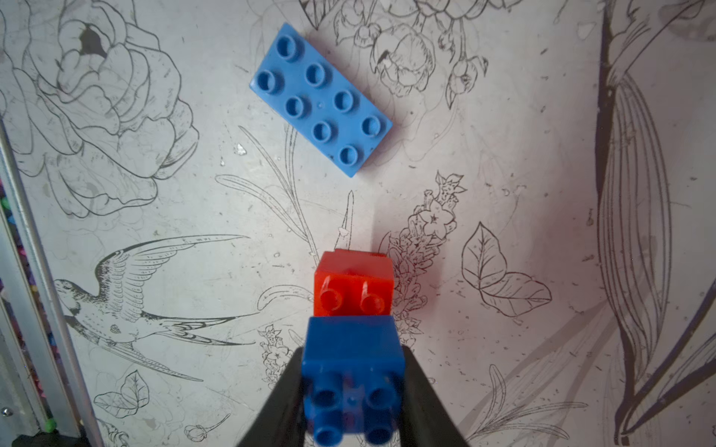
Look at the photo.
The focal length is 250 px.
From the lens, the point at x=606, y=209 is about 5.4in away.
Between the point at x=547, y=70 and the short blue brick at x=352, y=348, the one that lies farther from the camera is the point at x=547, y=70.
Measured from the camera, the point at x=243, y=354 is 7.5in away.
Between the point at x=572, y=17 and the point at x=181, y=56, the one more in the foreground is the point at x=572, y=17.
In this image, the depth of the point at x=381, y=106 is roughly 5.2in.
